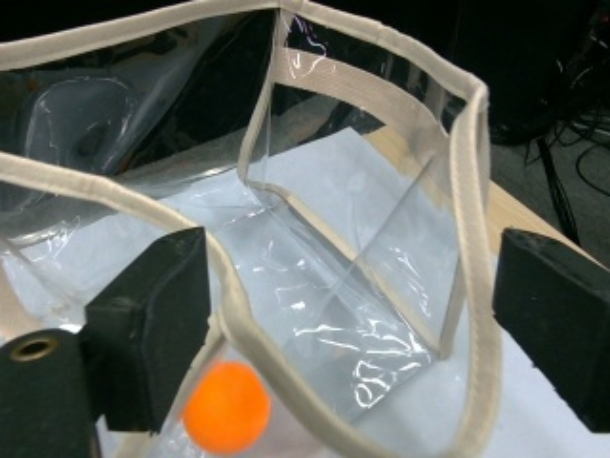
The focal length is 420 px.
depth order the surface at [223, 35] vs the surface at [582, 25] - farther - The surface at [582, 25]
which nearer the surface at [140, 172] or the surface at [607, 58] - The surface at [140, 172]
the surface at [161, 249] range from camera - 9 centimeters
